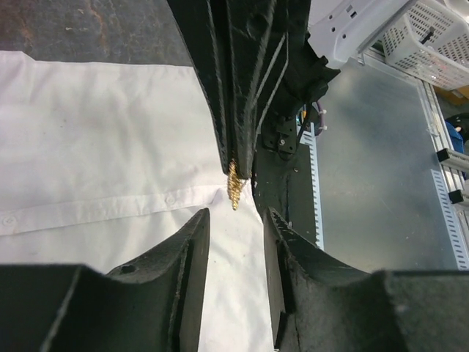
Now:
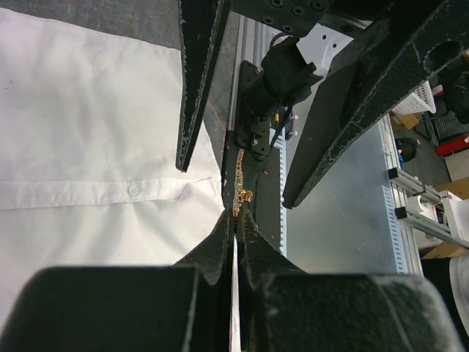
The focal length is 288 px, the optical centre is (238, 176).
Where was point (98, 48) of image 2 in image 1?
[130, 79]
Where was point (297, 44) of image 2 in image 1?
[308, 40]
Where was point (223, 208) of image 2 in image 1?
[255, 208]
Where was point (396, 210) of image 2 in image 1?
[450, 194]
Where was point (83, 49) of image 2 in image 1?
[119, 82]
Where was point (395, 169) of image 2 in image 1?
[445, 150]
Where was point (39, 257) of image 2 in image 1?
[98, 262]
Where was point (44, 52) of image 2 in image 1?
[88, 91]
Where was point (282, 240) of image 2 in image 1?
[318, 235]
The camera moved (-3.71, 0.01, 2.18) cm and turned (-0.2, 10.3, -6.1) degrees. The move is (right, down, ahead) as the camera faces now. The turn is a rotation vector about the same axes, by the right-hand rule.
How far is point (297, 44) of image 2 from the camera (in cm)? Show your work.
Match in image 1: (308, 40)
Lens distortion: small
With the camera's turn undone = (308, 40) rotated by (0.2, -10.3, 6.1) degrees = (269, 48)
Shift in x = 269 - 297 = -28 px
Pixels from centre = 269 - 238 = 31 px
Depth = (focal length · move right - pixels from centre · move ahead) / shift = (288 · (-3.71) - 31 · 2.18) / (-28) = (-1068.48 - 67.58) / (-28) = -1136.06 / (-28) = 40.6 cm
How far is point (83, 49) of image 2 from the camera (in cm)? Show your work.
Match in image 1: (119, 82)
Lens distortion: small
With the camera's turn undone = (119, 82) rotated by (0.2, -10.3, 6.1) degrees = (65, 56)
Shift in x = 65 - 83 = -18 px
Pixels from centre = 65 - 238 = -173 px
Depth = (focal length · move right - pixels from centre · move ahead) / shift = (288 · (-3.71) - (-173) · 2.18) / (-18) = (-1068.48 - (-377.14)) / (-18) = -691.34 / (-18) = 38.4 cm
